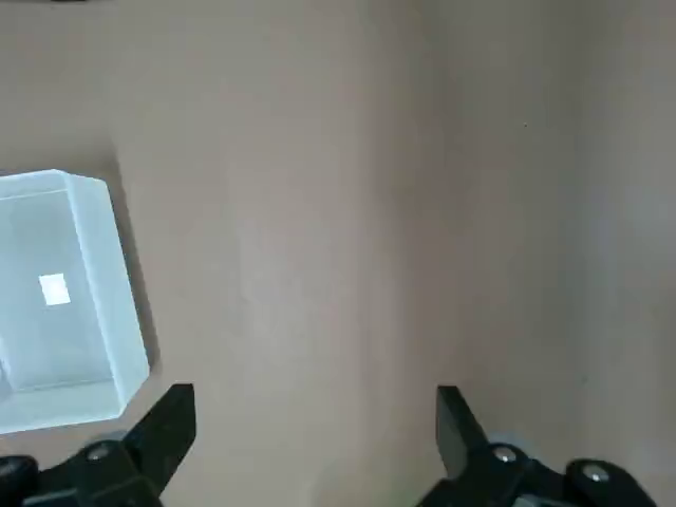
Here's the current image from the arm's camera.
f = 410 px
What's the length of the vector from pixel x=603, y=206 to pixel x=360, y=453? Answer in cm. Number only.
52.3
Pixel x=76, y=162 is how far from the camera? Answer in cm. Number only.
57.2
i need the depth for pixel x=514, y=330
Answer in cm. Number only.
61.8
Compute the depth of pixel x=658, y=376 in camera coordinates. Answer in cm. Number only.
63.1
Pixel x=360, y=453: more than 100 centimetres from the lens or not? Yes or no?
no
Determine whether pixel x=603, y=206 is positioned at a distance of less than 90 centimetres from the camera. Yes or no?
yes
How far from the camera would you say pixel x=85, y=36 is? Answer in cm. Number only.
54.6
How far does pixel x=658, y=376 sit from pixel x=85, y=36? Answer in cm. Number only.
97.1
